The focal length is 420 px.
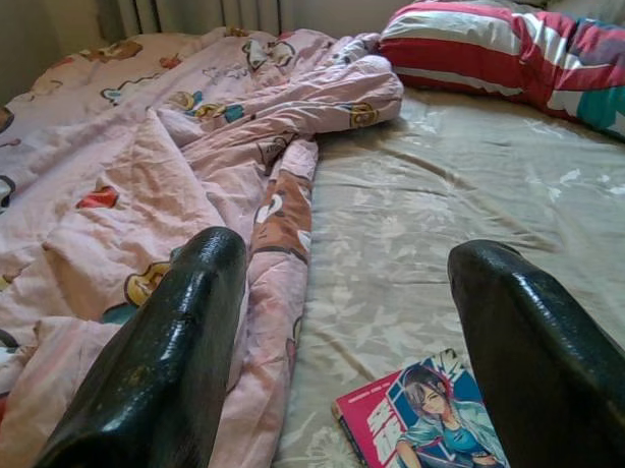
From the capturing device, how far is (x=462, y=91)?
1025 millimetres

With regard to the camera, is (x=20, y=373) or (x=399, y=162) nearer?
(x=20, y=373)

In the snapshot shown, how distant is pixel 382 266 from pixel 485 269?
49.1 centimetres

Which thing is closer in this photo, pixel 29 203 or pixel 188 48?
pixel 29 203

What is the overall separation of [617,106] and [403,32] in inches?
19.64

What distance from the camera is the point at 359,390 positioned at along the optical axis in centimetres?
41.0

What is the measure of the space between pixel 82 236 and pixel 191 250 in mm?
466

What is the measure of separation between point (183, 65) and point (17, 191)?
0.568 m

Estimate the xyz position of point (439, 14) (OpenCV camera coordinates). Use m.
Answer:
(0.307, -0.533, 0.980)

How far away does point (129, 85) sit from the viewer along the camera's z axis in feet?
3.205

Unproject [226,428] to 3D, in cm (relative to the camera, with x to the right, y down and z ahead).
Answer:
(-7.5, 16.9, 35.5)

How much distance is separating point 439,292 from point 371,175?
29.0 cm

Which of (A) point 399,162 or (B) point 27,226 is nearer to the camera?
(B) point 27,226

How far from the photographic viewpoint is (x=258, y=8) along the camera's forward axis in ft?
4.533

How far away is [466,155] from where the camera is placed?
81.4cm

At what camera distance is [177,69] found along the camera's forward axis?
1025 mm

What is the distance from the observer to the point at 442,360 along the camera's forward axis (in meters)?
0.437

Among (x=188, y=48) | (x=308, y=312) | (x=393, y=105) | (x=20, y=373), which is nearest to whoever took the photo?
(x=20, y=373)

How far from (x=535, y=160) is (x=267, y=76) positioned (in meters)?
0.654

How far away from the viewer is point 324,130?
792 millimetres

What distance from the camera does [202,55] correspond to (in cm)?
111.3

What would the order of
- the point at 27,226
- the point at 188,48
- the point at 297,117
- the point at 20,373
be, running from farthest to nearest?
the point at 188,48 → the point at 297,117 → the point at 27,226 → the point at 20,373

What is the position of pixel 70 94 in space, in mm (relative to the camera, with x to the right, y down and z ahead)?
(-544, -315, 918)
